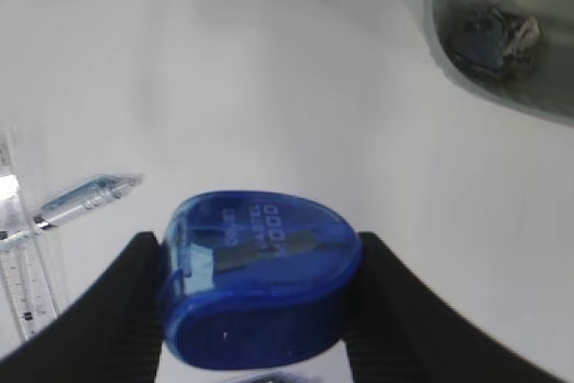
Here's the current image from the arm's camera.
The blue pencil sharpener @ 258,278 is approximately 1.3 in in width.
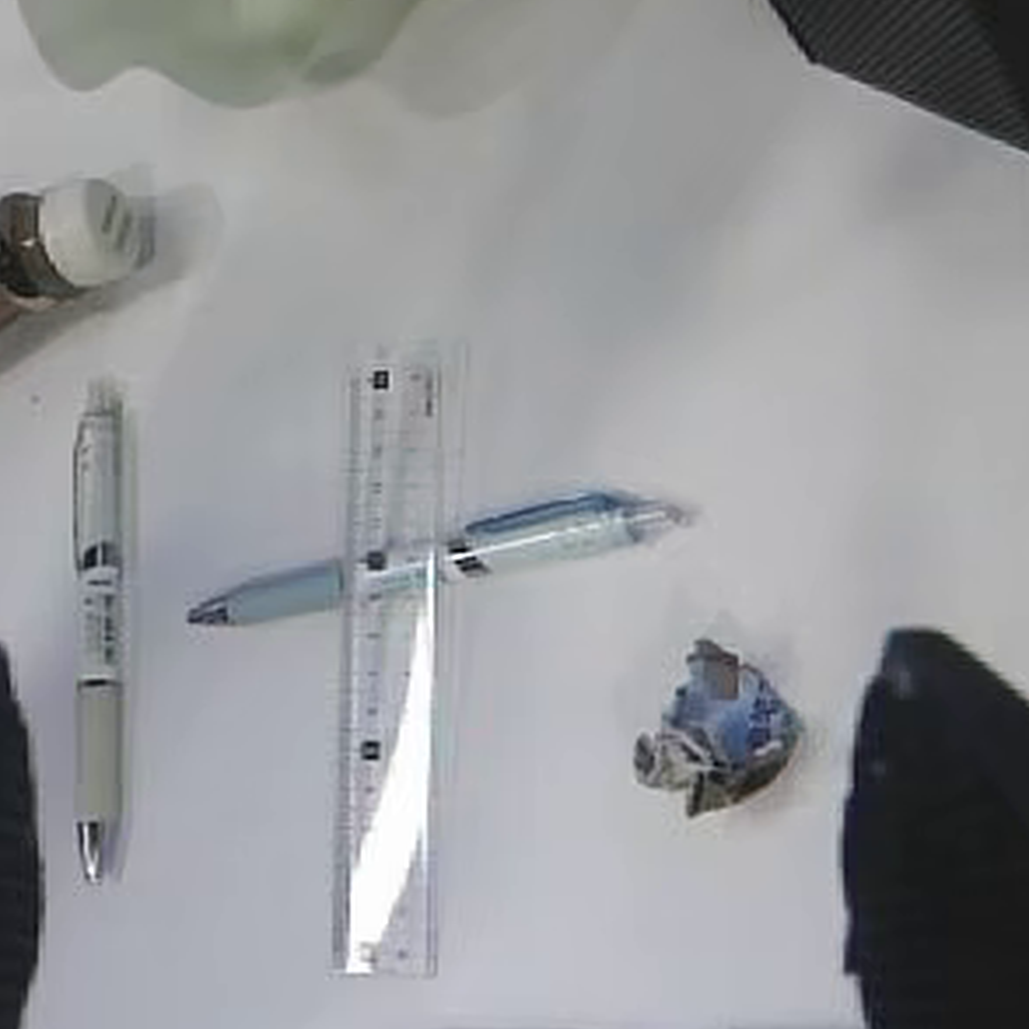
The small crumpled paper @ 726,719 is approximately 1.2 in in width.
